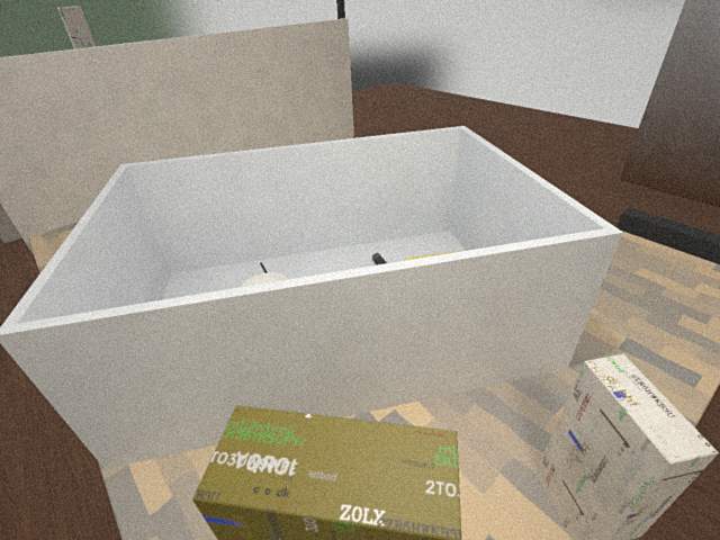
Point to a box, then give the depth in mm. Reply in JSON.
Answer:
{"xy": [619, 453], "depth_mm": 303}

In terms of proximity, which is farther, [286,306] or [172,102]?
[172,102]

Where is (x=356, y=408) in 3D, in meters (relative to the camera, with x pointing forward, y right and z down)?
(0.499, -0.005, 0.175)

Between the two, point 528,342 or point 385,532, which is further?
point 528,342

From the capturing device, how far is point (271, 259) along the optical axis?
0.795 metres

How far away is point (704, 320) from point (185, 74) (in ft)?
3.855

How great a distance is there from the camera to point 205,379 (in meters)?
0.414

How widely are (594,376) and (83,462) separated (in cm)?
168.3

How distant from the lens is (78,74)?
84.7 cm

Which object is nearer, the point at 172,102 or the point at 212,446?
the point at 212,446

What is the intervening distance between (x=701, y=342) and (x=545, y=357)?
0.261m

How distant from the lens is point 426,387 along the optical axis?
1.658 feet

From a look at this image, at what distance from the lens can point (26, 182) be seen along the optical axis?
0.869 m

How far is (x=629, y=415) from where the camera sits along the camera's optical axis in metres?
0.288

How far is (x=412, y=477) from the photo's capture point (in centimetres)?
23.1

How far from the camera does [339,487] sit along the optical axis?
0.228m

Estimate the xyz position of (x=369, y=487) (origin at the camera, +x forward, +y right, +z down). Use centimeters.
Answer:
(22.7, 0.5, 12.5)

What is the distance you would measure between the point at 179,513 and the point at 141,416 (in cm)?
11.0
